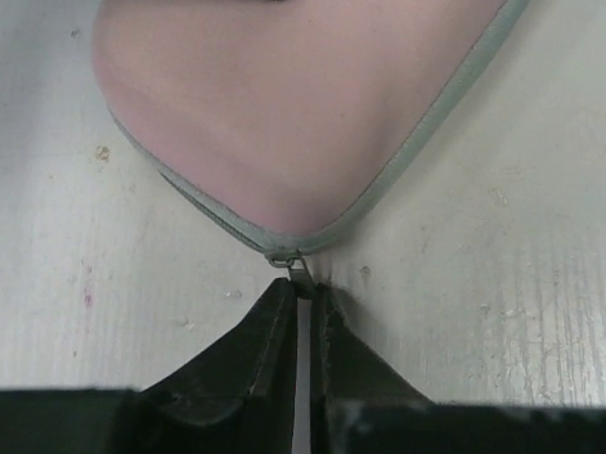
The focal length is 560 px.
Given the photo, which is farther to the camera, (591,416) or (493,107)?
(493,107)

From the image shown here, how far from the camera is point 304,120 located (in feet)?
0.389

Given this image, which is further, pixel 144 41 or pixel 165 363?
pixel 165 363

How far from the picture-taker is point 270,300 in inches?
4.92

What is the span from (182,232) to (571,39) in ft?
0.414

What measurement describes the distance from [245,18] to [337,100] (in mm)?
26

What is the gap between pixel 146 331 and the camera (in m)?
0.162

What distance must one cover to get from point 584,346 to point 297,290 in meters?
0.077

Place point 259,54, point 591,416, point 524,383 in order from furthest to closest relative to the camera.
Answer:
point 524,383, point 259,54, point 591,416

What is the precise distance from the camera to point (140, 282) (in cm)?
16.5

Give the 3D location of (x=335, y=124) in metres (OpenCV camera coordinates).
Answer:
(0.007, -0.022, 0.119)

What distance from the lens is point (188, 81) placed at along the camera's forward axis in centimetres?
11.9

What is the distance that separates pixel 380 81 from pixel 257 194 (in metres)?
0.036

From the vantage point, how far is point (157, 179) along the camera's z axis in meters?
0.171

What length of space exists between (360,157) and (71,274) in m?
0.100

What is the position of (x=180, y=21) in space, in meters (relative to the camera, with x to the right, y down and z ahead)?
(-0.026, -0.044, 0.120)

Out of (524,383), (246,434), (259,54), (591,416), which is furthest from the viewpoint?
(524,383)

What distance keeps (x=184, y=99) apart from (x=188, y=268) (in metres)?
0.059

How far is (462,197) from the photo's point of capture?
6.04 inches

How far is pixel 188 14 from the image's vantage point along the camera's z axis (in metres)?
0.120

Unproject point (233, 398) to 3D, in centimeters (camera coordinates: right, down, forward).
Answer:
(-0.9, 2.3, 7.5)

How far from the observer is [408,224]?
155mm

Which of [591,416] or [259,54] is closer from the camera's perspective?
[591,416]
